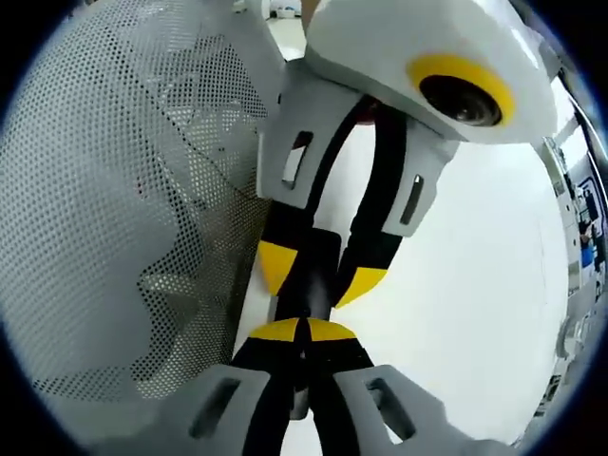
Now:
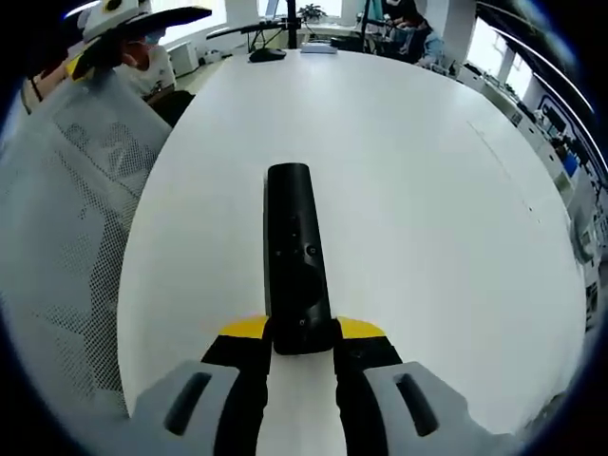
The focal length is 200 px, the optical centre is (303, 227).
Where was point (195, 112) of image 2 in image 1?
hidden
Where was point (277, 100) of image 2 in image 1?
hidden
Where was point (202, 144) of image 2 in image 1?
[361, 152]
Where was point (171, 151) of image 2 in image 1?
hidden
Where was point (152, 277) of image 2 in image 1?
hidden
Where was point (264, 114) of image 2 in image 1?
hidden
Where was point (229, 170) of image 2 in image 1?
hidden
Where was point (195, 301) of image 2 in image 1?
hidden
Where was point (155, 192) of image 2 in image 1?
hidden
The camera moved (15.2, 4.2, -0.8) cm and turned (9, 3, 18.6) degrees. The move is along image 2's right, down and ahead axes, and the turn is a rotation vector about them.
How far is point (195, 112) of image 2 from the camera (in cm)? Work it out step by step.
Match in image 1: hidden, so can't triangulate
Estimated depth ~ 25.8 cm
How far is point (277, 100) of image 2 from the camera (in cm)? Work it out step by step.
Match in image 1: hidden, so can't triangulate
Estimated depth ~ 26.0 cm
